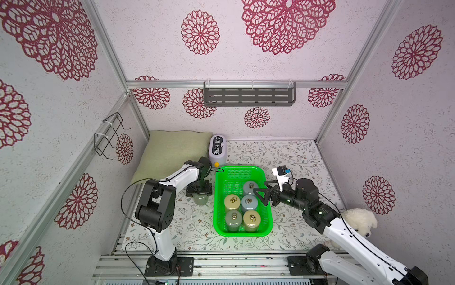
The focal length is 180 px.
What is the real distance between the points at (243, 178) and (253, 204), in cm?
21.1
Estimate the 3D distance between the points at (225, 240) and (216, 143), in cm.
53.8
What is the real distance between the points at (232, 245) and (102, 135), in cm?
74.9
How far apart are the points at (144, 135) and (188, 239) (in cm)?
75.2
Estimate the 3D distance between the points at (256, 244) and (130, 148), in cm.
86.6
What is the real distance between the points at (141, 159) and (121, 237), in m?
0.42
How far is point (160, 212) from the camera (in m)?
0.49
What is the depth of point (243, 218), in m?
0.81
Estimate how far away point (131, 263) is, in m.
0.76
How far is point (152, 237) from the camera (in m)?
0.56
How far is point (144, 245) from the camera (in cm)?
70.6
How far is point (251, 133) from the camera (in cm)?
125.7
